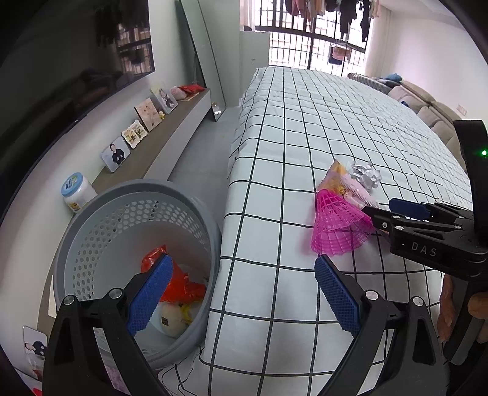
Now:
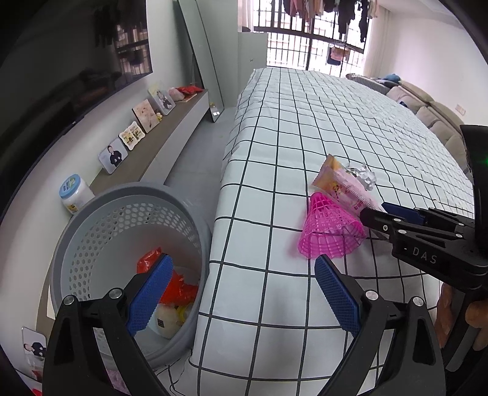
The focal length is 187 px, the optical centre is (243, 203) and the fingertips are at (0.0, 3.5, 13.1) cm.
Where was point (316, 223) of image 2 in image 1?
[325, 219]
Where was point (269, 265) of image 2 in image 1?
[280, 260]
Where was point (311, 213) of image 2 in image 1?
[320, 210]
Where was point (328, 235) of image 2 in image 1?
[337, 230]
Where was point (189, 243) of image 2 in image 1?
[195, 240]
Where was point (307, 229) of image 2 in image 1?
[317, 225]
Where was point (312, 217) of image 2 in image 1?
[321, 214]
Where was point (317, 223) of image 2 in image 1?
[326, 220]
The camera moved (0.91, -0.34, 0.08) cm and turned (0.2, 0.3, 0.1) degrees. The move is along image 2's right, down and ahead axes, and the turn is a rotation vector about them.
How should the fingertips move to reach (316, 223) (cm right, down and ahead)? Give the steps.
In image 1: (325, 219)
Lens distortion: small
Corrected for the turn = (325, 219) rotated by (-0.2, -0.3, -0.1) degrees = (324, 219)
Shift in x = 324 - 316 = 8 px, too small to triangulate
Depth by eye ~ 17.4 cm
Right of the camera ~ 7.2 cm
Down from the camera ~ 2.0 cm
Offset = (right, down, depth) - fingertips = (7.2, 2.0, 17.4) - (0.0, 3.5, 13.1) = (7.2, -1.5, 4.3) cm
Would closing now pinch that exact spot? no
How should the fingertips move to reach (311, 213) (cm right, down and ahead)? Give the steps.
In image 1: (320, 210)
Lens distortion: small
Corrected for the turn = (320, 210) rotated by (-0.2, -0.3, -0.1) degrees = (319, 211)
Shift in x = 319 - 311 = 8 px, too small to triangulate
Depth by eye ~ 18.1 cm
Right of the camera ~ 6.9 cm
Down from the camera ~ 1.0 cm
Offset = (right, down, depth) - fingertips = (6.9, 1.0, 18.1) - (0.0, 3.5, 13.1) = (6.9, -2.5, 5.0) cm
Would closing now pinch that exact spot? no
